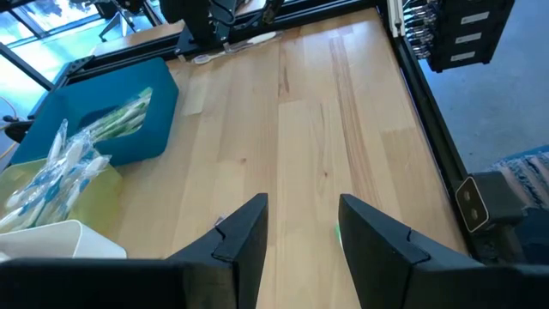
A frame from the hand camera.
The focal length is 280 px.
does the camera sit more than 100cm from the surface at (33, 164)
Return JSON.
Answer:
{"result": false}
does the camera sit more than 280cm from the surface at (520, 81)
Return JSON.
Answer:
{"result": false}
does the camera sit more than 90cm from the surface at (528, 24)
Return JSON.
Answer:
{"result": true}
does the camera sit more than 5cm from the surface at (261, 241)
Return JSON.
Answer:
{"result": true}
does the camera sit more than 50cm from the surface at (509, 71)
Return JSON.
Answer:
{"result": true}
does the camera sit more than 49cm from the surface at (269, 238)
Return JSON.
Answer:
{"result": false}
